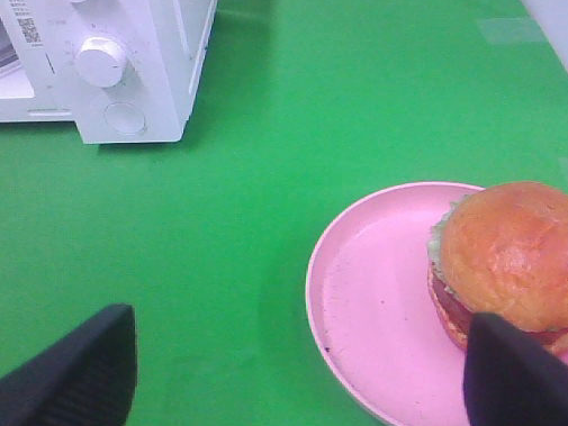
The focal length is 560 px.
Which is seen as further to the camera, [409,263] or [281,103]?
[281,103]

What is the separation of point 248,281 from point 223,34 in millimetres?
355

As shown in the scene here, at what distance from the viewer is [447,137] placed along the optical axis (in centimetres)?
51.7

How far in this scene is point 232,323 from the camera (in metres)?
0.402

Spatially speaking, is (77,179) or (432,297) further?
(77,179)

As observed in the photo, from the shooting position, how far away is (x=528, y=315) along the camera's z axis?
0.307 m

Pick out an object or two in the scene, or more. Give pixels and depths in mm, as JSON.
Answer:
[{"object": "pink plate", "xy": [379, 324], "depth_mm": 390}, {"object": "burger", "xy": [525, 259], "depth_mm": 304}]

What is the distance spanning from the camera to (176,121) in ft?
1.646

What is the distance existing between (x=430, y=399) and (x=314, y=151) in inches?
9.75

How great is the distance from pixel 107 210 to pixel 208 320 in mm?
147

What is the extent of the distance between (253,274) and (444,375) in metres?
0.154

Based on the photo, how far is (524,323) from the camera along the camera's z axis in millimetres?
310

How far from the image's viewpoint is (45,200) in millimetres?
498

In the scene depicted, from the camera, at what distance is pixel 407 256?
0.424m

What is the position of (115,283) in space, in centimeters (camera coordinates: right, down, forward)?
(-12.7, 5.3, 43.3)

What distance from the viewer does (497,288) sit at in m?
0.314

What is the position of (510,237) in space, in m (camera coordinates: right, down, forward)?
(0.126, 0.014, 0.311)

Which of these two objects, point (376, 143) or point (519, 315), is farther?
point (376, 143)
